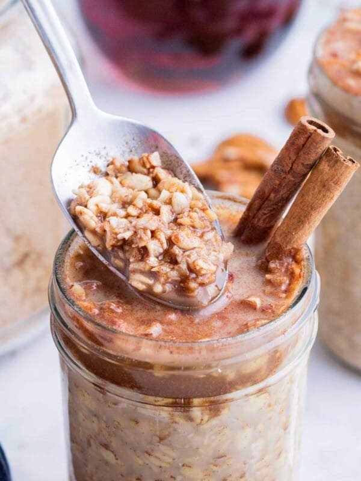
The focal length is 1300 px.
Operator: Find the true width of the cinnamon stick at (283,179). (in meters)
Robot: Probably around 0.009 m.
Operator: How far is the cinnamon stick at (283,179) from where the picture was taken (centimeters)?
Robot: It's roughly 35.1 cm from the lens.
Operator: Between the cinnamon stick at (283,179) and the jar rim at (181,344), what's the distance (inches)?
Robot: My estimate is 2.3 in.
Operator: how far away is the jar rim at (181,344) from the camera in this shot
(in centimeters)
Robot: Roughly 32.1 cm.
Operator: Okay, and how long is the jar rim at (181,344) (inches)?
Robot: Estimated 2.7 in.
